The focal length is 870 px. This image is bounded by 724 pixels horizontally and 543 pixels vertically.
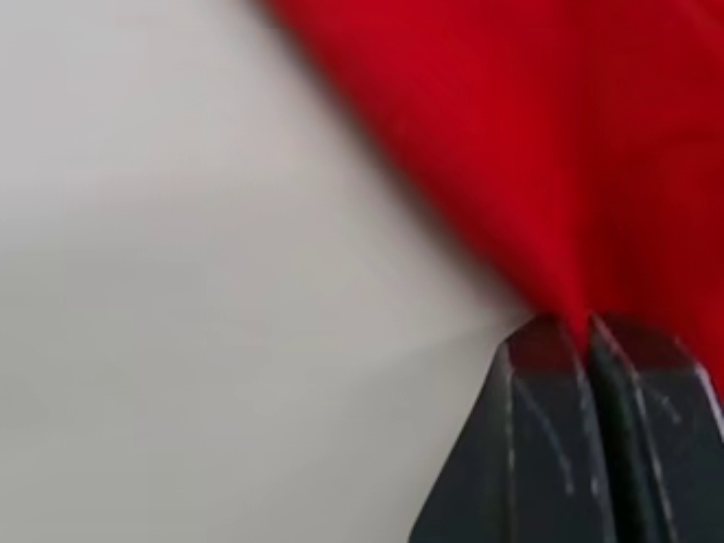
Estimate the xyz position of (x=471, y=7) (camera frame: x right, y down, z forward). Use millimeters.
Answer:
(16, -39, 125)

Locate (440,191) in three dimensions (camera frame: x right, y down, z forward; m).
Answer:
(0.010, -0.010, 0.105)

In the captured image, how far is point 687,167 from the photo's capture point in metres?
0.10

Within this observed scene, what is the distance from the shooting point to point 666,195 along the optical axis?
10.2 cm

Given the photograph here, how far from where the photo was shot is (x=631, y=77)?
0.380ft

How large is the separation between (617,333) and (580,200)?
0.097 ft

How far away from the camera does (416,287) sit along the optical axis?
0.359 feet

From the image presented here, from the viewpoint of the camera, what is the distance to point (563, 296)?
0.10 m

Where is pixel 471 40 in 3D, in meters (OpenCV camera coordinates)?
(0.015, -0.032, 0.120)

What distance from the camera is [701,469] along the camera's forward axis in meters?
0.06

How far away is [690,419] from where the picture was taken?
0.07 metres

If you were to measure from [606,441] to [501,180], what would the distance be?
0.141ft

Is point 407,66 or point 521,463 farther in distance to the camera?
point 407,66

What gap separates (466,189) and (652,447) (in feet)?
0.15

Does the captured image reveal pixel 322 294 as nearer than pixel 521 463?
No

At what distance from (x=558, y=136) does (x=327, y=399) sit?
45 mm

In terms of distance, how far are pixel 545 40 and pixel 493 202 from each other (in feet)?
0.11

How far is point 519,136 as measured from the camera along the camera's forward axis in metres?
0.11

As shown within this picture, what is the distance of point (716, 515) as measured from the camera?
0.193ft

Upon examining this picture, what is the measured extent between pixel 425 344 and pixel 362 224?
19 mm

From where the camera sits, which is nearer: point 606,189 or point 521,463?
point 521,463
